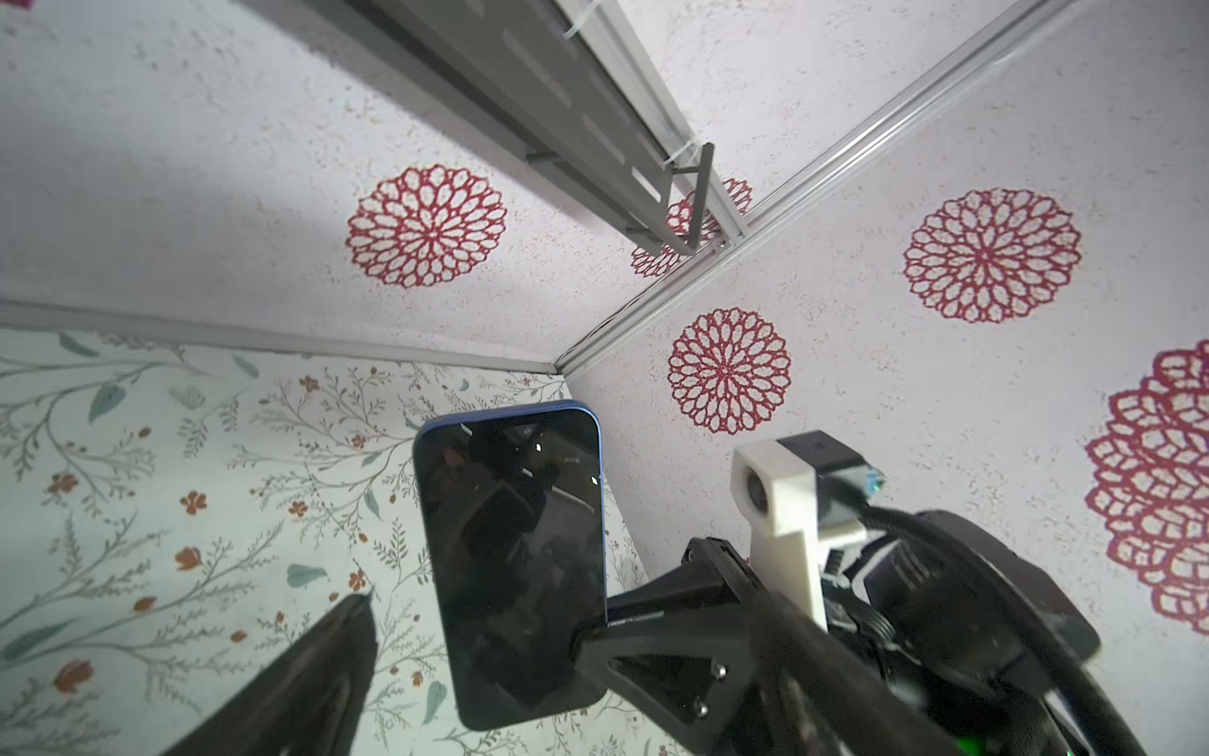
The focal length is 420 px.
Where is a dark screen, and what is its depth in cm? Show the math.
Location: (517, 562)
Edges: (433, 577), (604, 553)
Apparent size = √((604 − 433)² + (577 − 553)²) = 173 px
Actual size ≈ 6.5 cm
Distance from the camera = focal length × actual size ÷ apparent size = 420 × 6.5 ÷ 173 = 15.8 cm
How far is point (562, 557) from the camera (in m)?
0.164
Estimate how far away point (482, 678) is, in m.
0.168
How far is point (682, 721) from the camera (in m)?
0.174
